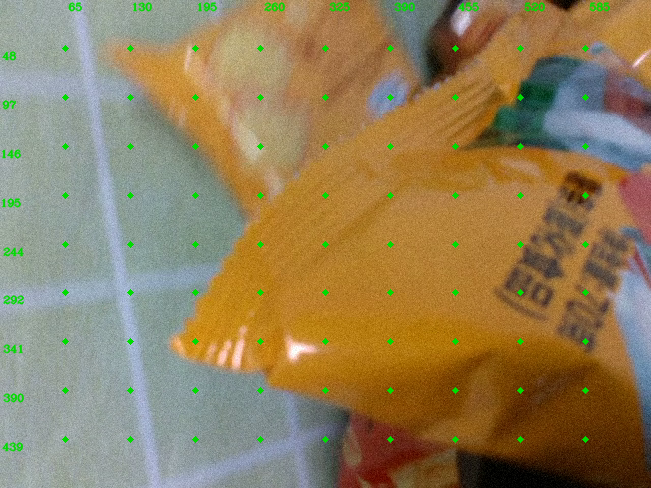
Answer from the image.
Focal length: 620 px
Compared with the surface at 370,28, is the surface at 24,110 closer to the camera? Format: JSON {"value": true}
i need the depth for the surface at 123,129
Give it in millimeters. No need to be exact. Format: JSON {"value_mm": 154}
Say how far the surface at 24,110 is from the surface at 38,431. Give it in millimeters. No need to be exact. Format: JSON {"value_mm": 72}
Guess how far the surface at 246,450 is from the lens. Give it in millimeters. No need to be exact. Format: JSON {"value_mm": 159}
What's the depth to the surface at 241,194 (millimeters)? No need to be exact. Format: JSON {"value_mm": 149}
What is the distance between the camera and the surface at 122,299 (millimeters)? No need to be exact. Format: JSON {"value_mm": 148}
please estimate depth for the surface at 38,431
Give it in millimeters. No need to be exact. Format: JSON {"value_mm": 133}
